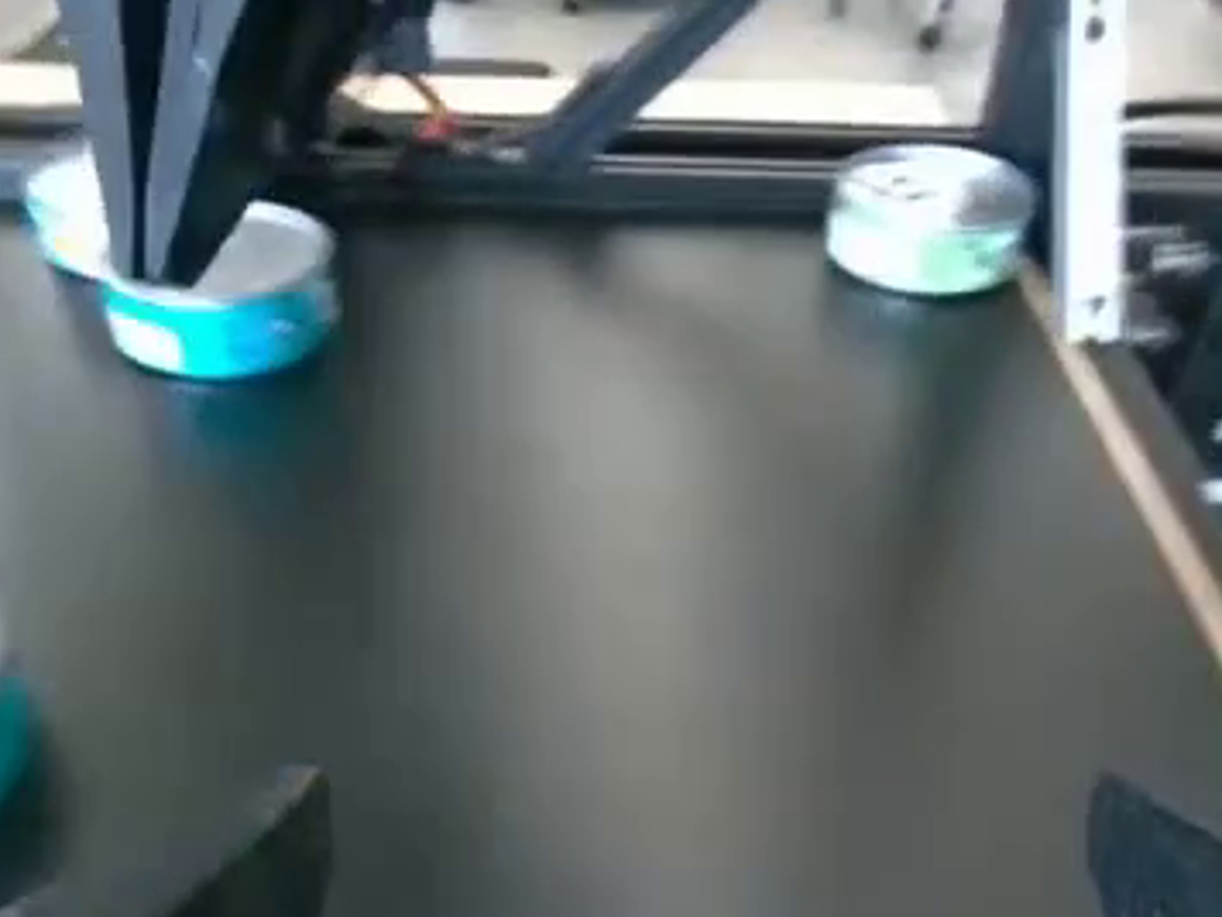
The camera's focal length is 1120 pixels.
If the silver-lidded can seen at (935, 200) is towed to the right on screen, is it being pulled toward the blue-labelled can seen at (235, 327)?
no

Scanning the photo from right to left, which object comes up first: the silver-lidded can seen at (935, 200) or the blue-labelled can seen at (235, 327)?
the silver-lidded can

